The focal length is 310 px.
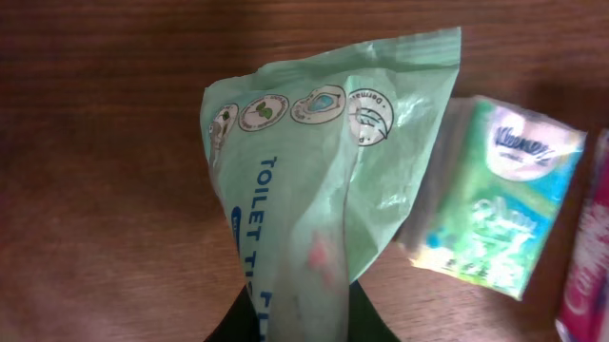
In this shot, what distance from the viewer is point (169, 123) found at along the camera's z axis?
0.141m

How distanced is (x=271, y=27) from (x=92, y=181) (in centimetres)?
10.9

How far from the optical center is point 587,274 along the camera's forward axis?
151mm

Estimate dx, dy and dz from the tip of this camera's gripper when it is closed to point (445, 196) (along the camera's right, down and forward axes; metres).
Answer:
(0.056, -0.024, 0.026)

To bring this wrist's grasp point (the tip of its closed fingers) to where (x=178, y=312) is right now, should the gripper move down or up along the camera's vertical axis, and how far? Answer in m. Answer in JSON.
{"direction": "down", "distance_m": 0.035}

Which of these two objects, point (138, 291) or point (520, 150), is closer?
point (520, 150)

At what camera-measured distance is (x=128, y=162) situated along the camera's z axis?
5.57 inches

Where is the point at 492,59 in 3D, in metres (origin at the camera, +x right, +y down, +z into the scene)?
(0.092, -0.055, 0.151)

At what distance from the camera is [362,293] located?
7.3cm

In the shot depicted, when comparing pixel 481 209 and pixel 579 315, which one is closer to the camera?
pixel 481 209

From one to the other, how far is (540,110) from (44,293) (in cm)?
25.9

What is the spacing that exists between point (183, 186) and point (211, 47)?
0.215ft

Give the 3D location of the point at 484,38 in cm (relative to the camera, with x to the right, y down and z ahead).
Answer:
(8.7, -6.5, 15.0)

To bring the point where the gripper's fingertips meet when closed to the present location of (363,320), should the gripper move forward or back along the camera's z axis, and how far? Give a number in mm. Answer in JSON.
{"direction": "back", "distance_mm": 34}

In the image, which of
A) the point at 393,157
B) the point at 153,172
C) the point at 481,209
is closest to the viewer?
the point at 393,157

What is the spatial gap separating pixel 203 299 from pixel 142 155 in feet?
0.247

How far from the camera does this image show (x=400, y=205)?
10.1cm

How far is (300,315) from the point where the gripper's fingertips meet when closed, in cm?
3.4

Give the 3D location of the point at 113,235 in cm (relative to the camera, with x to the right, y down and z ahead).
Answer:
(-9.1, 3.0, 14.4)

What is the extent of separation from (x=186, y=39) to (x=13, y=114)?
0.083 m

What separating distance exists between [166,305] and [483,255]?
14.5 centimetres

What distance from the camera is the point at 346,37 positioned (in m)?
0.144

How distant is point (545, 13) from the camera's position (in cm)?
15.1

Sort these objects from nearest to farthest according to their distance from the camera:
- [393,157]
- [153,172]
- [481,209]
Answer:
[393,157], [481,209], [153,172]

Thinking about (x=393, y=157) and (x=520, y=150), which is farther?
(x=520, y=150)

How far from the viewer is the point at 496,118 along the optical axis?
0.122 meters

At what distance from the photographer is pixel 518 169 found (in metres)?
0.124
